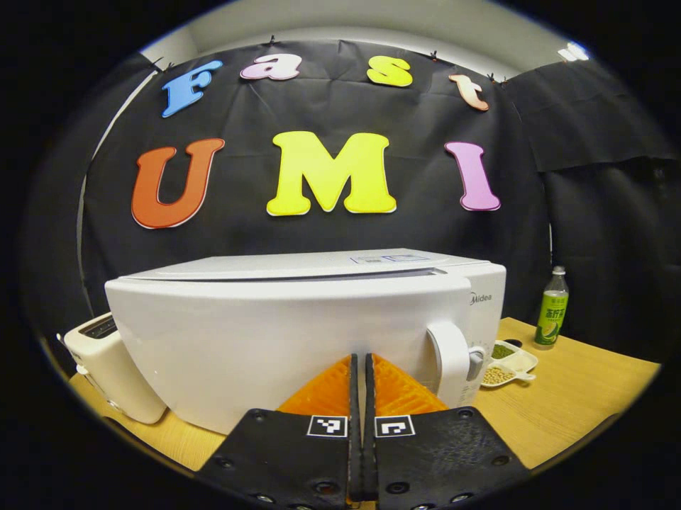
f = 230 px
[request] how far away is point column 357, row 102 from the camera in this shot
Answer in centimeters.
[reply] 60.9 centimeters
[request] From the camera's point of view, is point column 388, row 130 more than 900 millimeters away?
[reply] no
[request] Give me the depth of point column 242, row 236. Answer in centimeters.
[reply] 55.5 centimeters
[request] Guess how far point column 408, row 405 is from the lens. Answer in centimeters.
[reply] 7.8 centimeters
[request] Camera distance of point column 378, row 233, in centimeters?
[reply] 60.0 centimeters
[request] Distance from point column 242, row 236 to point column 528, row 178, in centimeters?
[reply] 110.5 centimeters
